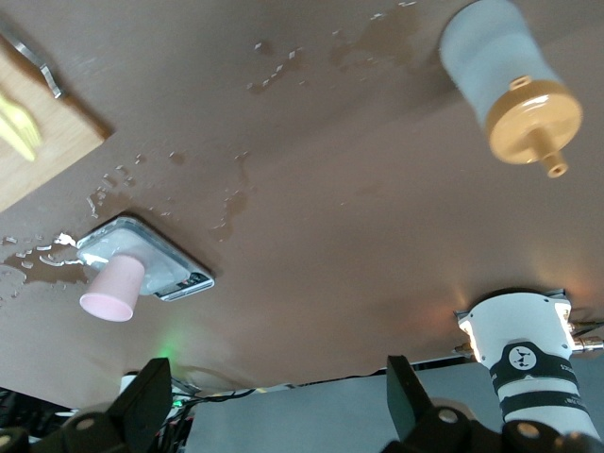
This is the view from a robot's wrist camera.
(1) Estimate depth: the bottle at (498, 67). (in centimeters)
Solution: approx. 25.9 centimeters
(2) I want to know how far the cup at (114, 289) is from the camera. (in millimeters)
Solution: approx. 533 millimeters
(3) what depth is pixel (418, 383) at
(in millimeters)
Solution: approx. 123 millimeters
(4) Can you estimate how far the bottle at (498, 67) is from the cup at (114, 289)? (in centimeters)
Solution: approx. 54.0 centimeters
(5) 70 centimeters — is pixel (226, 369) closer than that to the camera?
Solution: nope
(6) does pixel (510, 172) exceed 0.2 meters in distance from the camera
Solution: yep
